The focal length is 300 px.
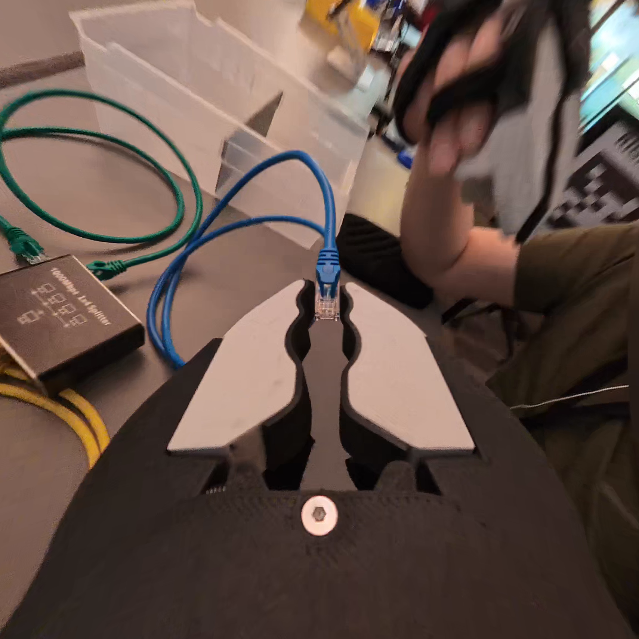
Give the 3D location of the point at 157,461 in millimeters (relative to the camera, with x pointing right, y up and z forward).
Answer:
(-33, -29, 64)

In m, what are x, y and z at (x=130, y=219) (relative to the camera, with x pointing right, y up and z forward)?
(-0.183, 0.099, 0.296)

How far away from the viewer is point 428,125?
17.1 centimetres

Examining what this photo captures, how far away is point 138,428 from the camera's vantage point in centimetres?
7.1

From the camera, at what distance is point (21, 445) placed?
7.37 inches

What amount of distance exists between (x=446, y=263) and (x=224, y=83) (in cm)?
41.2

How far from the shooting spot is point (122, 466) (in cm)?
6.4

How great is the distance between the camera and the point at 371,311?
106 millimetres

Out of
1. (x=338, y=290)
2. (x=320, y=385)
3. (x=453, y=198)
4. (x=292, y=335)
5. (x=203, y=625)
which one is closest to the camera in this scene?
(x=203, y=625)

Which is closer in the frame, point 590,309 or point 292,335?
point 292,335

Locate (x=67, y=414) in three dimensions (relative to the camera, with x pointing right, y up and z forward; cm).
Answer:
(-15.6, -5.8, 19.6)

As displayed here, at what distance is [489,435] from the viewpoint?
0.217 ft

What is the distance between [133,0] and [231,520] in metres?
0.816

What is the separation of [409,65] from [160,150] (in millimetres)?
279

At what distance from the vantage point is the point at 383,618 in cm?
4.2

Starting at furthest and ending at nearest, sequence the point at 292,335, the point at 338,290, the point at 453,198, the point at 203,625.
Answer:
the point at 453,198 → the point at 338,290 → the point at 292,335 → the point at 203,625

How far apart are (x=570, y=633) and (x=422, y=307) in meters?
0.425

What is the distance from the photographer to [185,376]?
83 millimetres

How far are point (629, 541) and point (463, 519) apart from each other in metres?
0.352

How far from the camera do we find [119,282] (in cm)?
26.1

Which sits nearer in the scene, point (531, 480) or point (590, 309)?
point (531, 480)

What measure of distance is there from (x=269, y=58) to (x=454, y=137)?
1.244 ft

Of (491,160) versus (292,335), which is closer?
(292,335)
